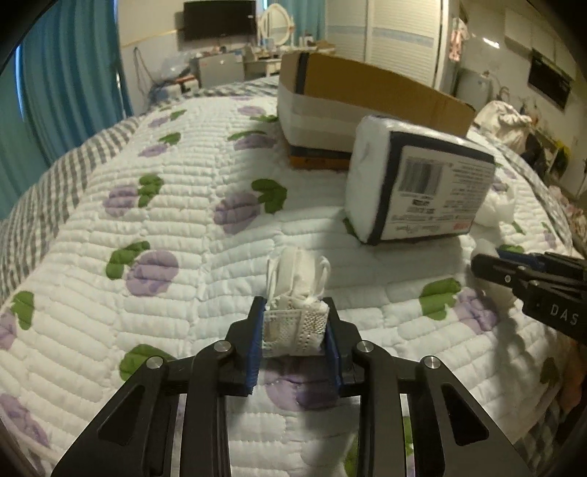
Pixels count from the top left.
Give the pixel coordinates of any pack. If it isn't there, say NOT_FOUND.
[422, 187]
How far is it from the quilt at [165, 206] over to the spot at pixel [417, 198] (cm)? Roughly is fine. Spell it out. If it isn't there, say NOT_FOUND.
Twenty-one centimetres.
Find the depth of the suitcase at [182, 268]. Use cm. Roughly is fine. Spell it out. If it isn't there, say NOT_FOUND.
NOT_FOUND
